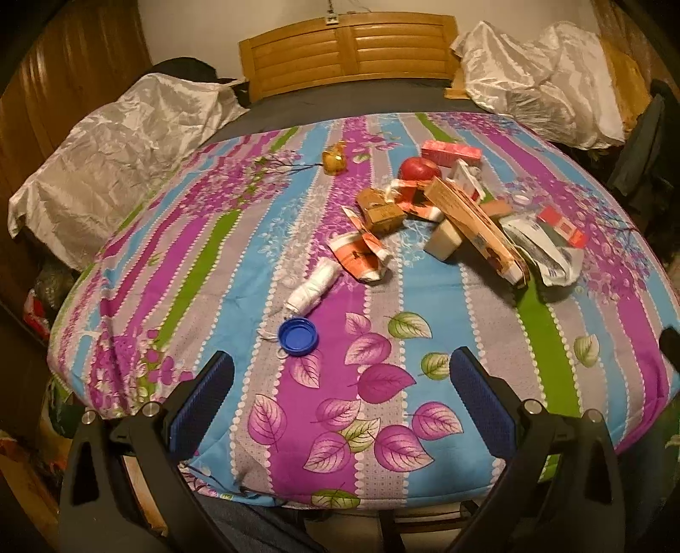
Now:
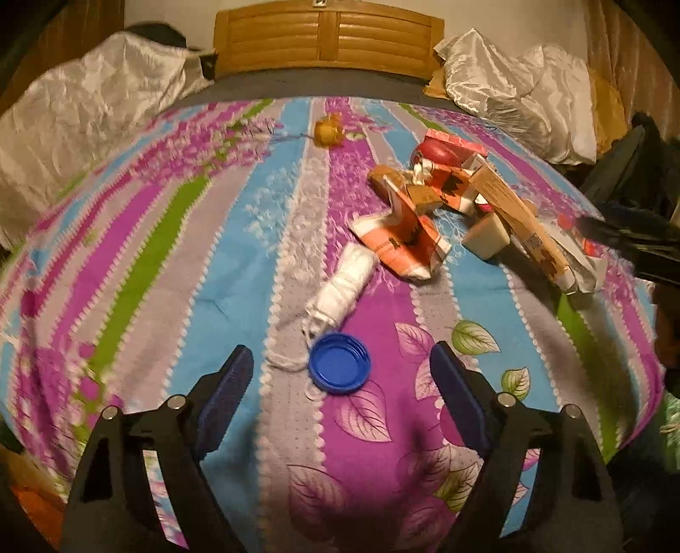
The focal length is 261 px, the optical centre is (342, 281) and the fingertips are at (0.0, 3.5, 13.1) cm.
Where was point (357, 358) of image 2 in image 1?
[312, 334]
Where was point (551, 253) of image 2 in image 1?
[495, 250]
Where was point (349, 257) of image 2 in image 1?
[318, 268]
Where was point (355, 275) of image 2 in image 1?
[319, 280]
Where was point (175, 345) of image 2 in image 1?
[209, 328]
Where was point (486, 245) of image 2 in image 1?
[441, 248]
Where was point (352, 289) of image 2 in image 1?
[316, 289]
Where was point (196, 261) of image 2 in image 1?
[226, 275]
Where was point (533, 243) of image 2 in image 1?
[479, 243]
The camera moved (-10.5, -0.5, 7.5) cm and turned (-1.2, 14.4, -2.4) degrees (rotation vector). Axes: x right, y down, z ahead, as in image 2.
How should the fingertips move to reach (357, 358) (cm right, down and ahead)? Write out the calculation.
In image 1: (312, 334)
Lens distortion: small
With the camera's turn undone = (312, 334) rotated by (1.2, -14.4, 2.4) degrees = (240, 329)
Parallax in x = 240 - 357 = -117 px
Pixels from centre = 240 - 342 = -102 px
Depth = (focal length · move right - pixels from centre · move ahead) / parallax = (261 · (-10.5) - (-102) · 7.5) / (-117) = (-2740.5 - (-765)) / (-117) = -1975.5 / (-117) = 16.9 cm
Right of the camera ≈ 1.0 cm
Down from the camera ≈ 5.2 cm
Offset = (right, down, depth) - fingertips = (1.0, 5.2, 16.9) - (0.0, 3.5, 13.1) = (1.0, 1.7, 3.8) cm
Between the fingers? no
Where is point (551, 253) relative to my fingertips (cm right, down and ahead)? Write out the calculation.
In image 1: (495, 250)
Lens distortion: too large to triangulate
Depth by eye ≈ 18.9 cm
Right of the camera ≈ 20.0 cm
Down from the camera ≈ -2.7 cm
Offset = (right, down, depth) - fingertips = (20.0, -2.7, 18.9) - (0.0, 3.5, 13.1) = (20.0, -6.2, 5.8) cm
Between the fingers? no
